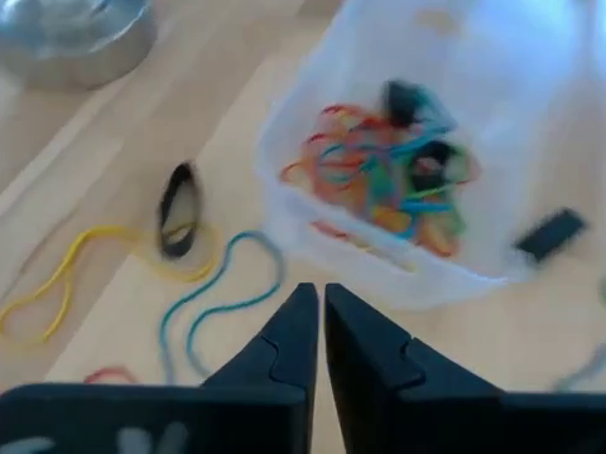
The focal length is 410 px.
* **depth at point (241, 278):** 0.247 meters
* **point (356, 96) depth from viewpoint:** 0.334 meters
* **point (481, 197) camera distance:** 0.309 meters
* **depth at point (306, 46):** 0.355 meters
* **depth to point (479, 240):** 0.291 meters
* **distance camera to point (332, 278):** 0.257 meters
